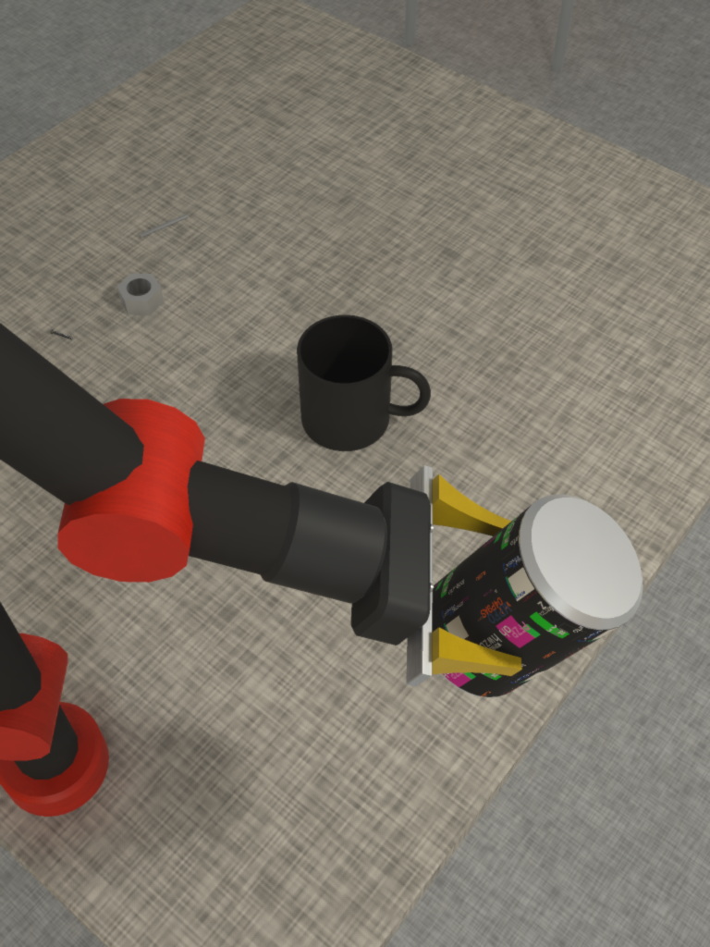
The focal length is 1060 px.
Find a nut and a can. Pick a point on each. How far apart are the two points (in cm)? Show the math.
Nut: at (136, 288), depth ≈ 107.9 cm
Can: at (540, 590), depth ≈ 50.6 cm
Offset across the image ≈ 39.5 cm
Depth offset = 107.9 - 50.6 = 57.3 cm
Distance = √(offset across the image² + depth offset²) = √(39.5² + 57.3²) = 69.6 cm
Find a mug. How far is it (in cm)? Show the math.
Pixel: (356, 403)
Edges: (312, 324), (384, 433)
Apparent span = √((384 - 312)² + (433 - 324)²) = 131 px
True span ≈ 12.0 cm
Depth = focal length × true span / apparent span = 1060 × 12.0 / 131 = 97.1 cm
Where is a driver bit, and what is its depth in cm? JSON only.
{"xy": [163, 226], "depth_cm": 114.0}
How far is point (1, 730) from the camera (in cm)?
65.5
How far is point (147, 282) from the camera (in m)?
1.07
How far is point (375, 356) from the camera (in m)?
0.96
